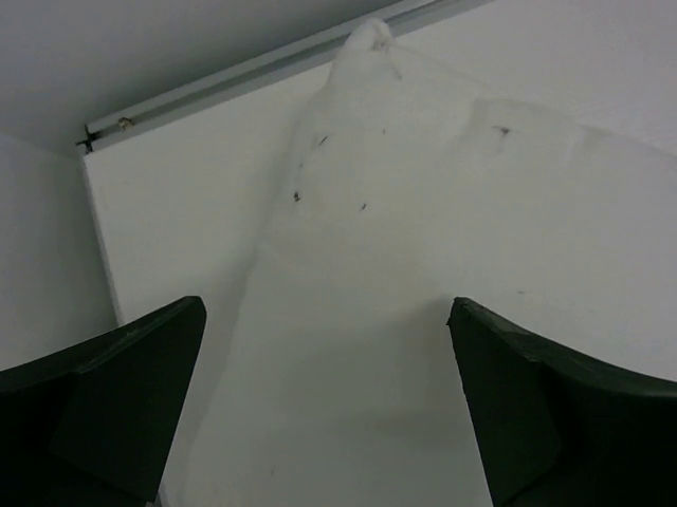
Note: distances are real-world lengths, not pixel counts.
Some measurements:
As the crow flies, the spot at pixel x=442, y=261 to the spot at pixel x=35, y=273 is 33.7 centimetres.
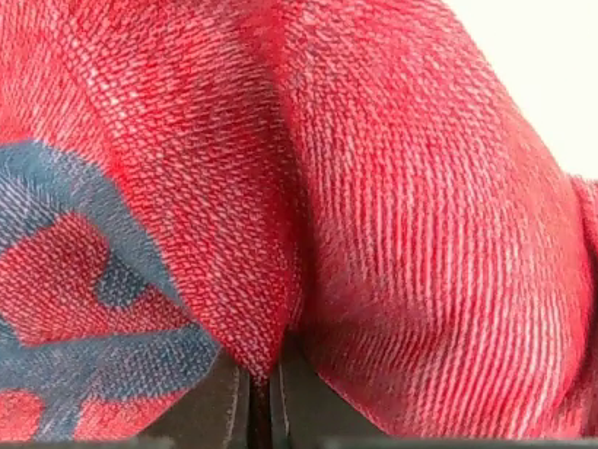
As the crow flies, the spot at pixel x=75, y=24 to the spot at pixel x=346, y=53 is 5.4 centimetres.
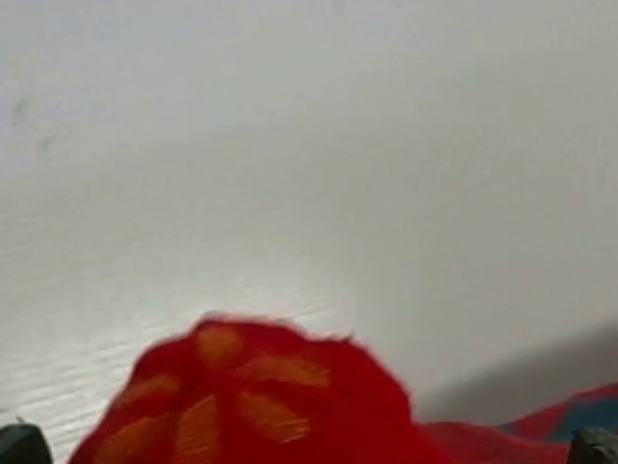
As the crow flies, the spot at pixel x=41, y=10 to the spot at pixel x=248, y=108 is 9.7 centimetres.
